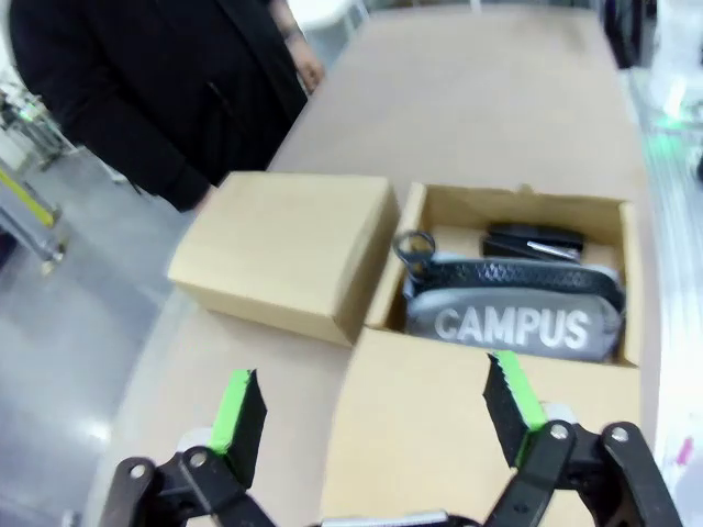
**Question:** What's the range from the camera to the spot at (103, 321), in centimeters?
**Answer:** Approx. 164.6 centimeters.

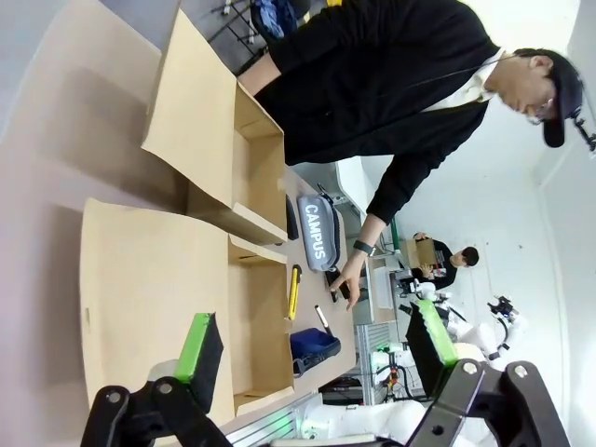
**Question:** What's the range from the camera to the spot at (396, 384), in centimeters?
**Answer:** Approx. 225.1 centimeters.

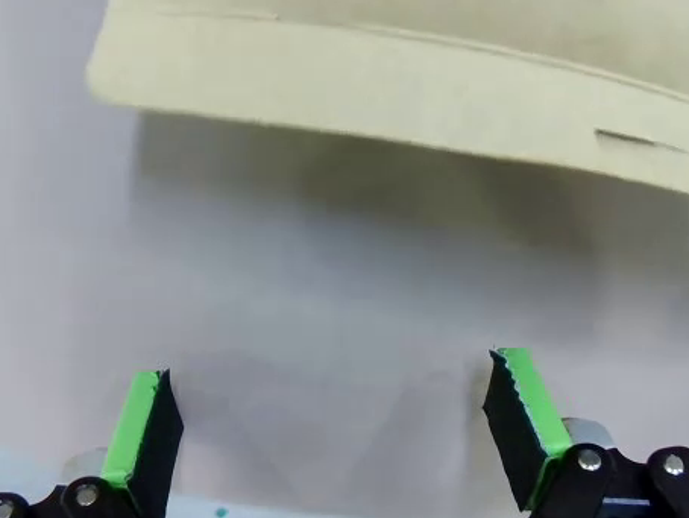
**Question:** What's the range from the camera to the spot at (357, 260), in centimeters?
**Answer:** Approx. 15.4 centimeters.

